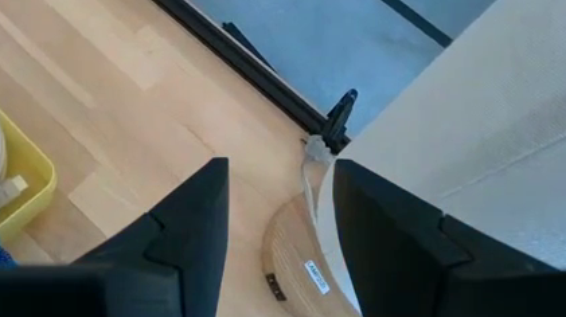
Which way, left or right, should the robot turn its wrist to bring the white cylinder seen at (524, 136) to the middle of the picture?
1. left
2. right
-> 2
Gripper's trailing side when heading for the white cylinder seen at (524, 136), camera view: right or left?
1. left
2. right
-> 1
